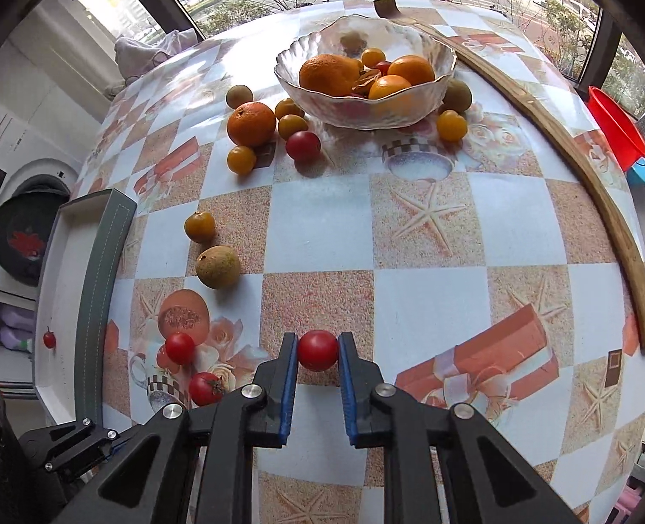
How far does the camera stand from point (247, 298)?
15.5 cm

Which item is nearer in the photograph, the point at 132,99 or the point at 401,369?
the point at 401,369

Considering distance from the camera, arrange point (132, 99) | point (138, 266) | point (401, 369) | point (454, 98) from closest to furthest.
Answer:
point (401, 369) < point (454, 98) < point (138, 266) < point (132, 99)

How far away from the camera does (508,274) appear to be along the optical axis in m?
0.122

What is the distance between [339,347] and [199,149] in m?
0.214

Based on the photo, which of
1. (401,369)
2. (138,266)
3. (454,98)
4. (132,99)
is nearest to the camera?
(401,369)

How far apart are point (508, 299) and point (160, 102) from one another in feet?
1.515

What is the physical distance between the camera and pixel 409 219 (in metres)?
0.145

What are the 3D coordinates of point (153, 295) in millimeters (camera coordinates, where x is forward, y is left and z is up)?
(176, 136, -25)

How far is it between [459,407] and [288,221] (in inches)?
5.44

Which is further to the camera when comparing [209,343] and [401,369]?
[209,343]

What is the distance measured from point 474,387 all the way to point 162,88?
534 mm

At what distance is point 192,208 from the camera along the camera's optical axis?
0.622ft

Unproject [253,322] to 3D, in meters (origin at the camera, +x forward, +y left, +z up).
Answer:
(0.150, 0.041, -0.036)

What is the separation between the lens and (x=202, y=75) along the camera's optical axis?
0.883 feet

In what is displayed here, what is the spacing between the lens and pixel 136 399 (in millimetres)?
155

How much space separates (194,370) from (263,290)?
0.247 feet

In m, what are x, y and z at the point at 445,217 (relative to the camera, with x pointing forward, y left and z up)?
(0.140, -0.072, 0.027)

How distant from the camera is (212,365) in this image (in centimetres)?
14.8

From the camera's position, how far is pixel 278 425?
0.064m

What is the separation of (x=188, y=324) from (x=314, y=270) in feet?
0.317

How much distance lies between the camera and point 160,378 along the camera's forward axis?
15.5 centimetres

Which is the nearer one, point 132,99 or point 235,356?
point 235,356
